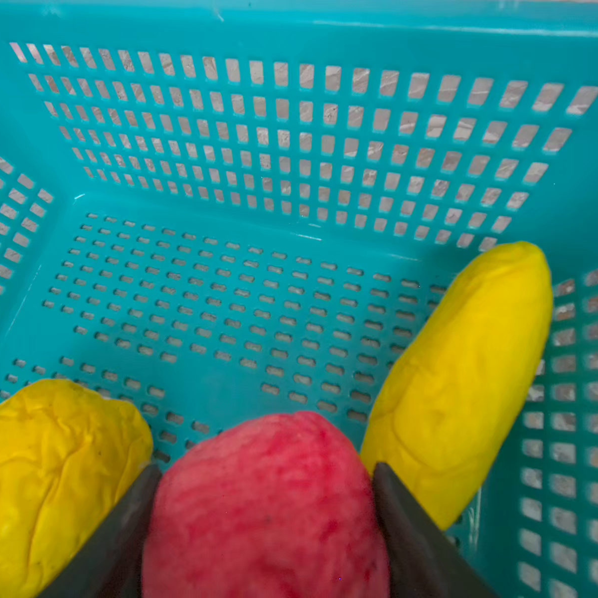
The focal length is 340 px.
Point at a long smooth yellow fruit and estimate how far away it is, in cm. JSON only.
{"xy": [459, 382], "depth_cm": 12.3}
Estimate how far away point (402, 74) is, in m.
0.119
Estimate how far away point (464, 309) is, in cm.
13.4
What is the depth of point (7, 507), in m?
0.116
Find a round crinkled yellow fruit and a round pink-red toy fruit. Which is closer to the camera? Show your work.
Round crinkled yellow fruit: pixel (44, 482), depth ≈ 11.7 cm
Round pink-red toy fruit: pixel (267, 517), depth ≈ 8.0 cm
Depths: 8.0 < 11.7
Answer: round pink-red toy fruit
